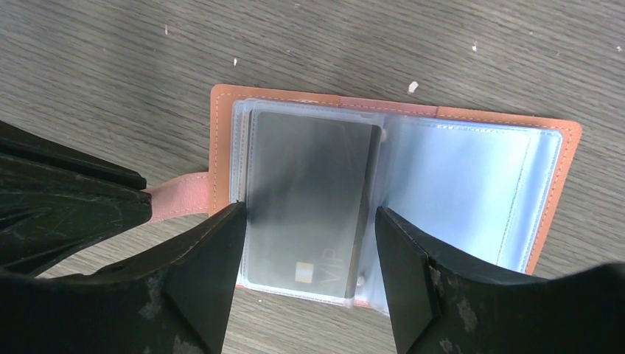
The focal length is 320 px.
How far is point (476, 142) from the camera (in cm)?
13.8
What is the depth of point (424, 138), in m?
0.139
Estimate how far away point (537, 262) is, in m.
0.154
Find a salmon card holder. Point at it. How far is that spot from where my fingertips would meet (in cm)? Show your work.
Where the fingertips would meet: pixel (307, 214), depth ≈ 14.9 cm
Salmon card holder: pixel (322, 158), depth ≈ 14.3 cm
Ahead = object depth − fingertip depth = 14.3 − 14.9 = -0.6 cm
Right of the fingertips ≈ 0.7 cm
Down from the fingertips ≈ -2.6 cm
Distance = √(ahead² + right² + down²) = √((-0.6)² + 0.7² + (-2.6)²) = 2.8 cm
